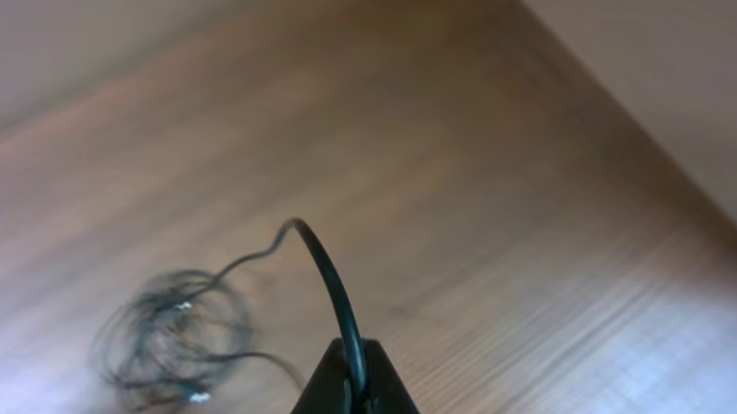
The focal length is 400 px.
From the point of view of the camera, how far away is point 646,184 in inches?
21.09

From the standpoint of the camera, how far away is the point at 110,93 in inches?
21.87

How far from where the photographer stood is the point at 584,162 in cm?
54.3

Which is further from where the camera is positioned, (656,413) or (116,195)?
(116,195)

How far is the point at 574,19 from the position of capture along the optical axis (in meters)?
0.562

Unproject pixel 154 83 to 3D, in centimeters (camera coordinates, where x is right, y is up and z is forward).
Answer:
(-30.6, 17.7, 56.2)

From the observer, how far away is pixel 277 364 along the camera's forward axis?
1.500 ft

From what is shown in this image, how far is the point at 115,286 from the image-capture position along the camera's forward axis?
47.7cm

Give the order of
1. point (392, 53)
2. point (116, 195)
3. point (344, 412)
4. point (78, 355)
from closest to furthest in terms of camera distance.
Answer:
1. point (344, 412)
2. point (78, 355)
3. point (116, 195)
4. point (392, 53)

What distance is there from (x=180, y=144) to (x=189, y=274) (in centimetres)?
17.8

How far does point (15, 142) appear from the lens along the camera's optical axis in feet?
1.736

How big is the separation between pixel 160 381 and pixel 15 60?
41.7 centimetres

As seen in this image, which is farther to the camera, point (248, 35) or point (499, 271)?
point (248, 35)

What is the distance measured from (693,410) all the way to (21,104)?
0.903 metres

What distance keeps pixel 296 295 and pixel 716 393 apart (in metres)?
0.497

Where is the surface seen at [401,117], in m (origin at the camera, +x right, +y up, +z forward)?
(0.045, 0.124, 0.556)

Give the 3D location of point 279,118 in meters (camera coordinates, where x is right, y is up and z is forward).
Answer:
(-0.124, 0.122, 0.551)

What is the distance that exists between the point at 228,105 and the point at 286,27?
151 mm

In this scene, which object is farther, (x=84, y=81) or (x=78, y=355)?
(x=84, y=81)

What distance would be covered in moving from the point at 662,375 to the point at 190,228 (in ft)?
1.943

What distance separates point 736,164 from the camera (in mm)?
484

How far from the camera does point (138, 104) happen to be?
1.810ft

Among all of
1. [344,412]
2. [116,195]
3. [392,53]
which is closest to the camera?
[344,412]
